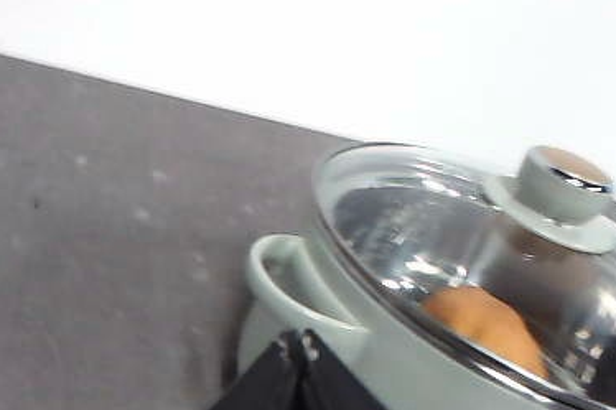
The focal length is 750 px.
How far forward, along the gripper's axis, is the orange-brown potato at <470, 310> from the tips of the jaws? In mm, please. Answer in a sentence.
Projected onto the approach axis, the distance from the fingertips to the orange-brown potato at <470, 310> comes to 241 millimeters.
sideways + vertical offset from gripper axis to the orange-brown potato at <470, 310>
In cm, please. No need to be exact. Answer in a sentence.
It's 9 centimeters right and 12 centimeters down in the gripper's frame.
